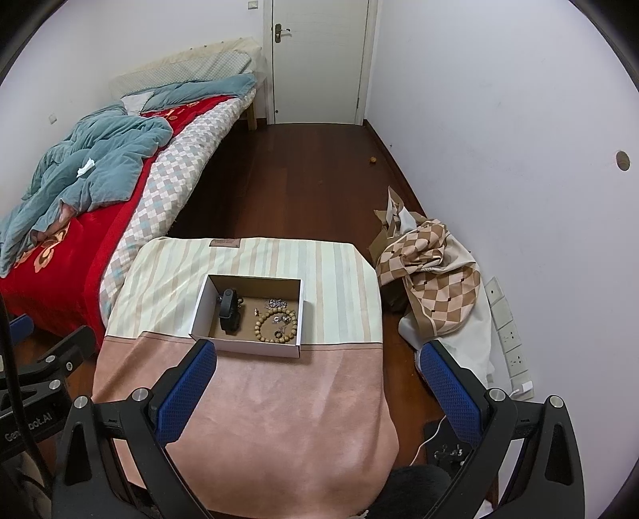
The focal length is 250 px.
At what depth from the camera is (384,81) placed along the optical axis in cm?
142.3

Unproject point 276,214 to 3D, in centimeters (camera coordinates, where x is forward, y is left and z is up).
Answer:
(126.6, 21.9, 29.8)

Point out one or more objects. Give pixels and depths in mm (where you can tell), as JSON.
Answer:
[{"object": "cloth-covered table", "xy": [280, 399], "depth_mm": 360}, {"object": "wooden bead bracelet", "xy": [276, 324]}, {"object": "black watch-like band", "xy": [230, 311]}, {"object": "shallow white cardboard box", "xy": [248, 346], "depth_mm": 367}]

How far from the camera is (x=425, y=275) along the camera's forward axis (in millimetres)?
832

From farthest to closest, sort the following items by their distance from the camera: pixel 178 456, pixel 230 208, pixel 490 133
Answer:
pixel 230 208 > pixel 490 133 > pixel 178 456

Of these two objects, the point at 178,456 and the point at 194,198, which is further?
the point at 194,198

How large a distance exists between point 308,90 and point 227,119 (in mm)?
1127

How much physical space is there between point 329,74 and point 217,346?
2264 millimetres

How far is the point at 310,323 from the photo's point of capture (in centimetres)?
44.5

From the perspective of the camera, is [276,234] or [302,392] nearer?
[302,392]

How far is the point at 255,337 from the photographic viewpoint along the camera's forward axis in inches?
16.58

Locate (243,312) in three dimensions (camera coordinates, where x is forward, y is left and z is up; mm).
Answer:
(449, 141, -78)

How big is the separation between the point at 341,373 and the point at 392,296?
1.764 feet

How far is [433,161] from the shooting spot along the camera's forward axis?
3.443 feet

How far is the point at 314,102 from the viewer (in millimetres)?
1886

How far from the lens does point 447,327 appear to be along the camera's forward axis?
679mm

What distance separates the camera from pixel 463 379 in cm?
7.5

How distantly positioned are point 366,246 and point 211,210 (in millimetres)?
870
